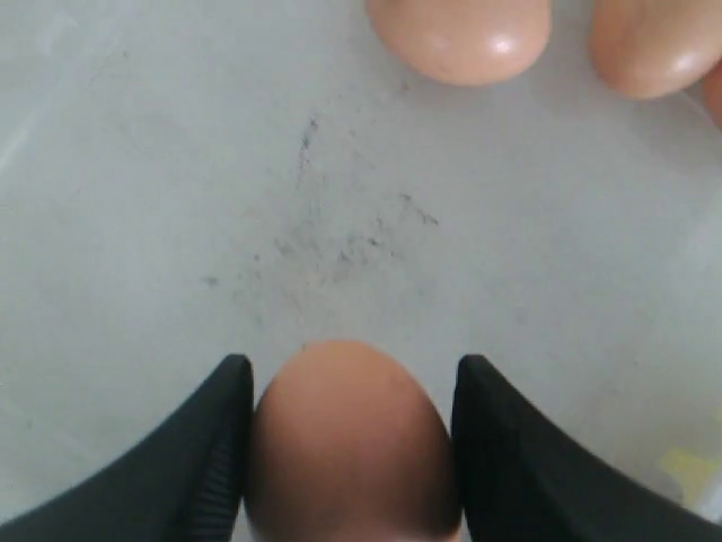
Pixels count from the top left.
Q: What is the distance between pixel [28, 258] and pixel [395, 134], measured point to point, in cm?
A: Around 13.2 cm
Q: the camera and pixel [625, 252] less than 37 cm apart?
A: Yes
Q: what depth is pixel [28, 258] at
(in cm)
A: Around 19.0 cm
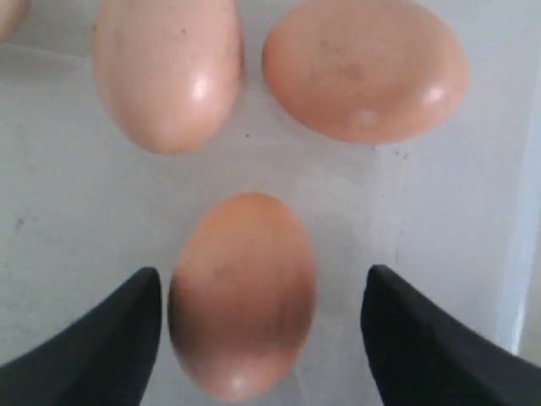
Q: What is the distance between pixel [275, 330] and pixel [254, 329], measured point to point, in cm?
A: Around 0.6 cm
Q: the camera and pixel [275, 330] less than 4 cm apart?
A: No
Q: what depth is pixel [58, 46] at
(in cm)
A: Around 14.6 cm
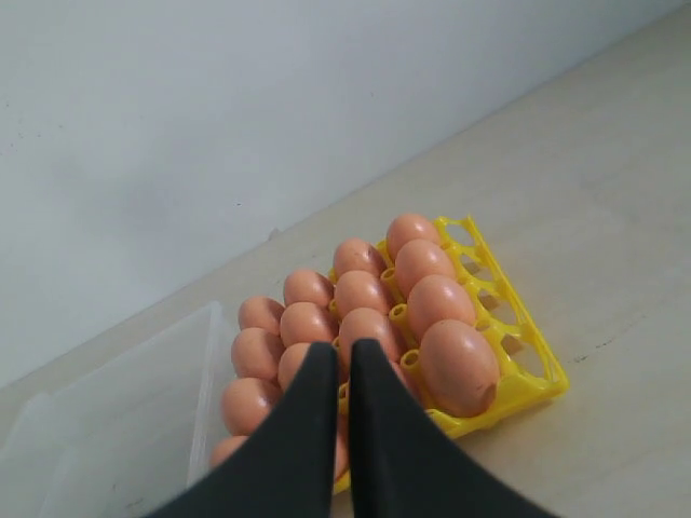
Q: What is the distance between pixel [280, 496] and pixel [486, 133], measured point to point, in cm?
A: Around 62.1 cm
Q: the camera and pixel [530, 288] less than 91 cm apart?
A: Yes
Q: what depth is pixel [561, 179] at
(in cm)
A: Around 48.3 cm
